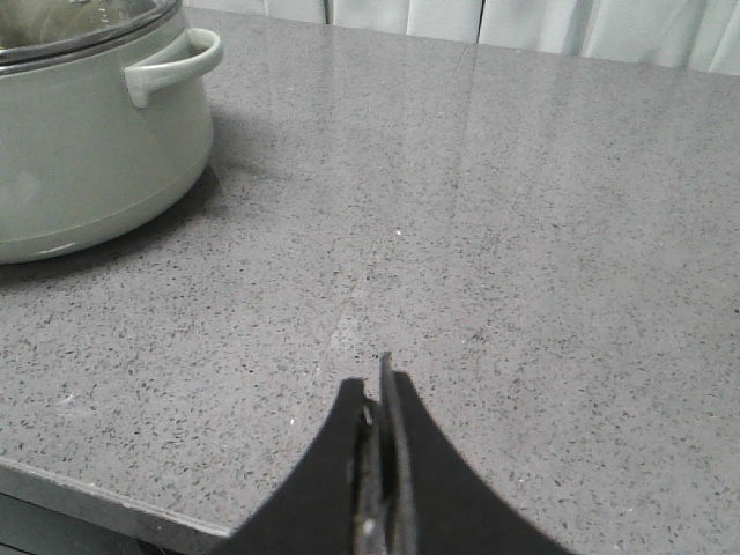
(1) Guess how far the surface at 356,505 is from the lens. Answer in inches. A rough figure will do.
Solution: 3
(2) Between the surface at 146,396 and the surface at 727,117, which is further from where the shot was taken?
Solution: surface at 727,117
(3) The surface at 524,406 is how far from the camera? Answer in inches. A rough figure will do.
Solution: 12
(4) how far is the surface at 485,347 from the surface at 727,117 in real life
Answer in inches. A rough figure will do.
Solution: 17
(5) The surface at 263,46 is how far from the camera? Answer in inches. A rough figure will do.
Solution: 27
